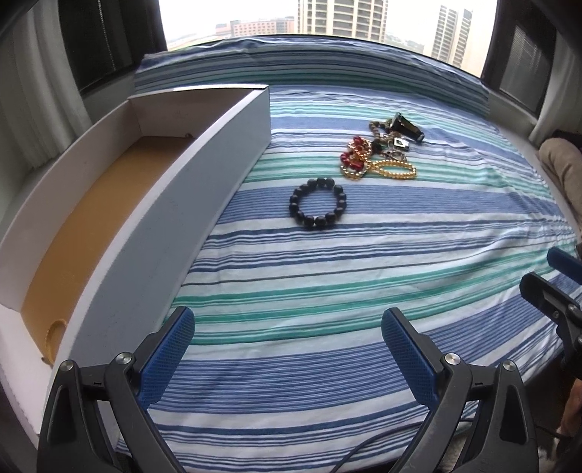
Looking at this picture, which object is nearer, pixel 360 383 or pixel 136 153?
pixel 360 383

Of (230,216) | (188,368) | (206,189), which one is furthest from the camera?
(230,216)

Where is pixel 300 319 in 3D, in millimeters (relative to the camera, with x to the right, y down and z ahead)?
(9, 76, 204)

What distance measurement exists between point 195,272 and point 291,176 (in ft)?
0.583

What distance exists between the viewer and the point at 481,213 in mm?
285

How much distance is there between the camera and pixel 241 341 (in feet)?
0.628

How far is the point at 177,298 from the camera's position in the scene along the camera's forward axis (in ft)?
0.688

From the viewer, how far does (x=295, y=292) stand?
22.0 centimetres

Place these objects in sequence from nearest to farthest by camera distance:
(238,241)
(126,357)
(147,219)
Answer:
(126,357), (147,219), (238,241)

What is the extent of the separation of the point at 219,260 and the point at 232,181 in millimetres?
102

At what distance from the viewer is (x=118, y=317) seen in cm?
13.3

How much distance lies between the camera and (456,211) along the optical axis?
285mm

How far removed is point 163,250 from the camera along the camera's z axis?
180 mm

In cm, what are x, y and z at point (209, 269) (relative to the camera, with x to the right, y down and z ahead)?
(-8.5, 3.4, 23.0)

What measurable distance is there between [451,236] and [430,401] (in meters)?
0.270

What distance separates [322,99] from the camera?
1.550 ft

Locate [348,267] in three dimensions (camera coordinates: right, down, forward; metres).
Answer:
(0.060, 0.032, 0.235)

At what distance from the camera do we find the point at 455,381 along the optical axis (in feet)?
0.166

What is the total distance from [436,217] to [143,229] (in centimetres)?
33.7

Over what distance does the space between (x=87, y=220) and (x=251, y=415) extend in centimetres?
36.6

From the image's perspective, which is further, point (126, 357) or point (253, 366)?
point (253, 366)

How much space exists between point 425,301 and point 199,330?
230mm

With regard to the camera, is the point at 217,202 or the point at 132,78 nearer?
the point at 217,202
